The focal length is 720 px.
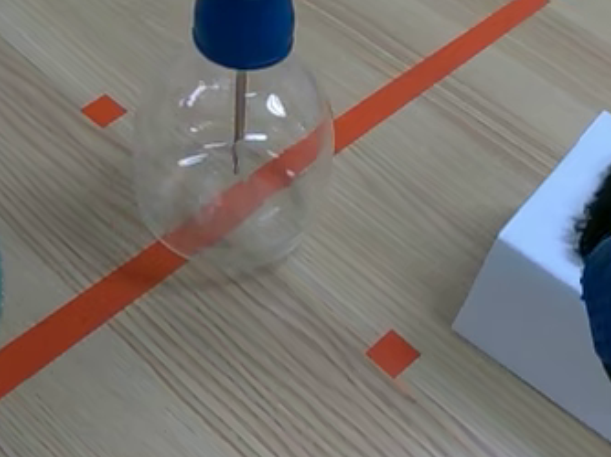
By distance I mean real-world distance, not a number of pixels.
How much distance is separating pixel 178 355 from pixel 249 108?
0.117m

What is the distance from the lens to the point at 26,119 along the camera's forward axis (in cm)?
41.0

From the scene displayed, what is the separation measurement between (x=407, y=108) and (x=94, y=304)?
22.4cm

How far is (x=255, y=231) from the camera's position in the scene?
0.335 meters

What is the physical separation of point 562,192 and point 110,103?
26.1 cm

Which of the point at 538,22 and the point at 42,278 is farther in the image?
the point at 538,22

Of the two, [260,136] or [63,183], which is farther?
[63,183]

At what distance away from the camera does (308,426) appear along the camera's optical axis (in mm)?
315

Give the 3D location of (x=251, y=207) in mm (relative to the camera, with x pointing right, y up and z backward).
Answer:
(-23, 9, -321)

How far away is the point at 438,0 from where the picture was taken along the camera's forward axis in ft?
1.722

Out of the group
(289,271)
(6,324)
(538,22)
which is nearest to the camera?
(6,324)

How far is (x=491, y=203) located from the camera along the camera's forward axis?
0.407 metres

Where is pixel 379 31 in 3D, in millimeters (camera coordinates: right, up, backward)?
(52, 136, -495)

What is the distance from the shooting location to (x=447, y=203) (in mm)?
403

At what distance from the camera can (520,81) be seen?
0.478 meters

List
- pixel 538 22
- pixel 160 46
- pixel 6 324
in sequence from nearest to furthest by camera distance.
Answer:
pixel 6 324 → pixel 160 46 → pixel 538 22

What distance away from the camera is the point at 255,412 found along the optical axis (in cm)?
31.7

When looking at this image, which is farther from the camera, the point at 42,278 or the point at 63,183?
the point at 63,183

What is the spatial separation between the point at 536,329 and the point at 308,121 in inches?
5.32

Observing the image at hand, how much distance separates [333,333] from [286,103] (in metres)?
0.113

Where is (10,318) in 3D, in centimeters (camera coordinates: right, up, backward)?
(-13.4, -4.1, -33.4)

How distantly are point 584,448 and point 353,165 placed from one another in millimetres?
195

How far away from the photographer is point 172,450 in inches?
11.95
